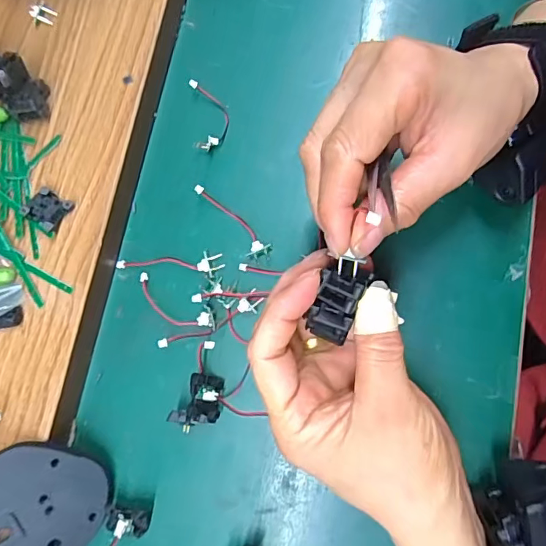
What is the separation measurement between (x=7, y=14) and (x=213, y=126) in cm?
14.7

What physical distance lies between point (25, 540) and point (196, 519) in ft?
0.283

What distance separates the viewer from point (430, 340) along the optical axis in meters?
0.283

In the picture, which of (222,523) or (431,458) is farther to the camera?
(222,523)

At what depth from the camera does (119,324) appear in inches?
12.14

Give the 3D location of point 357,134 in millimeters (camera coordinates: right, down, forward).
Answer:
(32, -52, 170)

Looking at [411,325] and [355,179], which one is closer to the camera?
[355,179]

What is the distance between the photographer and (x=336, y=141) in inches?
6.84

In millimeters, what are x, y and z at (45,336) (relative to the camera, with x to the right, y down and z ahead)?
(-126, 34, 287)

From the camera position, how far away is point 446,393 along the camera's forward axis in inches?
11.09

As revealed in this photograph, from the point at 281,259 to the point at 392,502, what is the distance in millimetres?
146

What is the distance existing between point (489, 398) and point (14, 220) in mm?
297

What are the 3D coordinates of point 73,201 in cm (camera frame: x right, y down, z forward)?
(-11.7, -4.3, 29.1)

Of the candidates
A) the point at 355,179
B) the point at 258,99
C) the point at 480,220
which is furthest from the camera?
the point at 258,99

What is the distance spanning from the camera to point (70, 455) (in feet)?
0.930

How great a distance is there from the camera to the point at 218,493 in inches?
11.58

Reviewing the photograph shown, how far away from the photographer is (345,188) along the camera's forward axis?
0.178 meters

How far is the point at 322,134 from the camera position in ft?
0.617

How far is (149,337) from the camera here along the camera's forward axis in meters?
0.304

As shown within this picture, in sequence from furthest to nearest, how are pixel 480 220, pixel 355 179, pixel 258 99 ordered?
pixel 258 99 > pixel 480 220 > pixel 355 179

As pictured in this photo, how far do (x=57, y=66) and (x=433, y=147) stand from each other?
24.3cm

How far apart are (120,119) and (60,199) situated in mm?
59

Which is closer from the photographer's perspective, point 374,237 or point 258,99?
point 374,237
